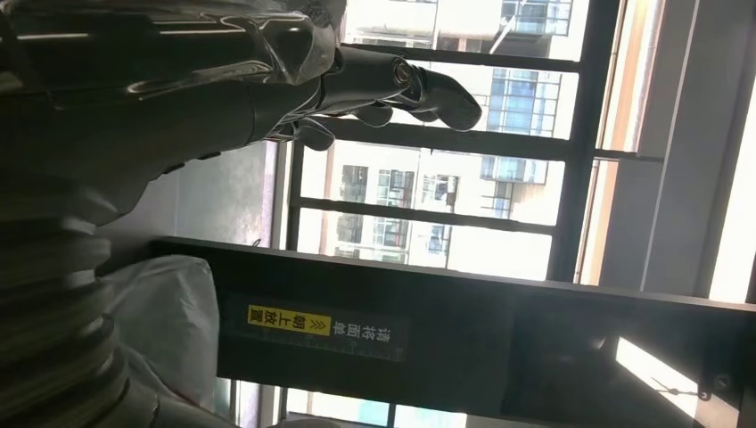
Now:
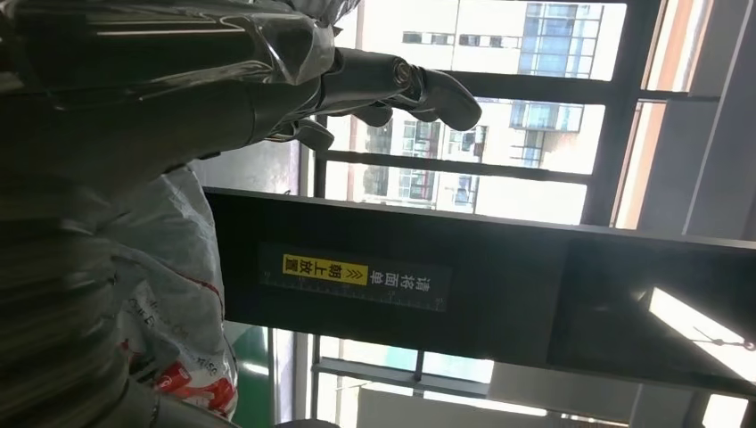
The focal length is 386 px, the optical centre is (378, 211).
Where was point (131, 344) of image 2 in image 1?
hidden
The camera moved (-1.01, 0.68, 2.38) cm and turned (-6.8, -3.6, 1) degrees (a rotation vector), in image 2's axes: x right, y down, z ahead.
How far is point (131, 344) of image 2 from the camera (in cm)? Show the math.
Same point in image 1: hidden, so can't triangulate
Estimated depth: about 21.4 cm
